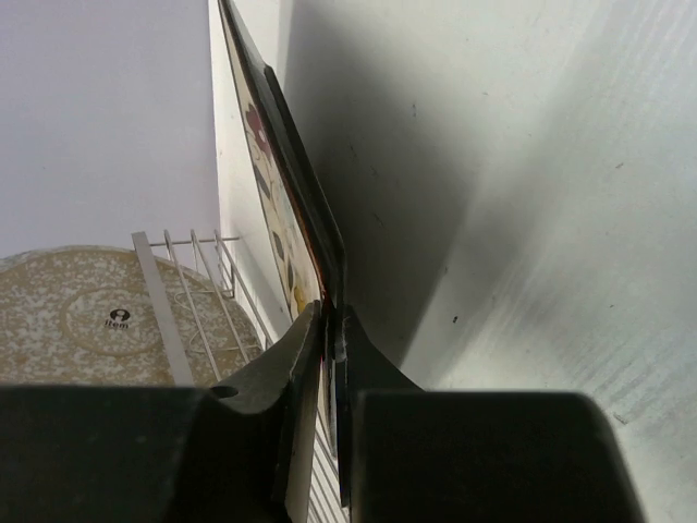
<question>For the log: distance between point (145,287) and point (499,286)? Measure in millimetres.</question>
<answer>367</answer>
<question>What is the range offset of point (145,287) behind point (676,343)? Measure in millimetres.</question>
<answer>311</answer>
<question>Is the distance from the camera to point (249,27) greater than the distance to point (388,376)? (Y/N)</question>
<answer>Y</answer>
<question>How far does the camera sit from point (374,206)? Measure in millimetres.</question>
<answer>228</answer>
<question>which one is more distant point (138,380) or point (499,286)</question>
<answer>point (138,380)</answer>
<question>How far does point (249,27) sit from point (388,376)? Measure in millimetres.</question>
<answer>332</answer>
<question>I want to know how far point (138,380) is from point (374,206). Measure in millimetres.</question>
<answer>242</answer>
